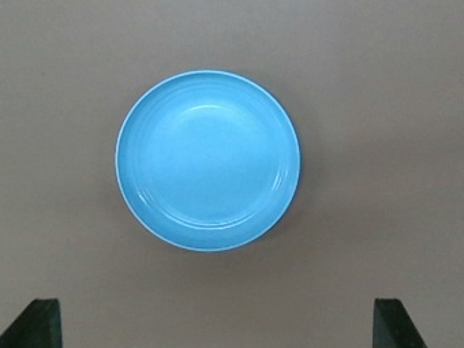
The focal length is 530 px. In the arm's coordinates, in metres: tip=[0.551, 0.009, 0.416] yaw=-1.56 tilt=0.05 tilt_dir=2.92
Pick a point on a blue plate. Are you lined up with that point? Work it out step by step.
Blue plate: at (208, 152)
Spot straight below the gripper: (248, 113)
Offset right in the picture ~ -0.044 m
Offset up in the picture ~ -0.042 m
Picture right, in the arm's axes = (cos(yaw), sin(yaw)) = (cos(-1.56), sin(-1.56)) = (0.011, -1.000)
Picture up, in the arm's axes = (-sin(yaw), cos(yaw)) = (1.000, 0.011)
Move = offset right * picture right + offset up * picture up = -0.044 * (0.011, -1.000) + (-0.042) * (1.000, 0.011) = (-0.042, 0.044) m
New position = tip + move = (0.551, 0.009) + (-0.042, 0.044) = (0.509, 0.053) m
Distance to move = sqrt((-0.042)**2 + 0.044**2) = 0.061 m
Lined up (within 0.02 m)? 0.061 >= 0.02, so no
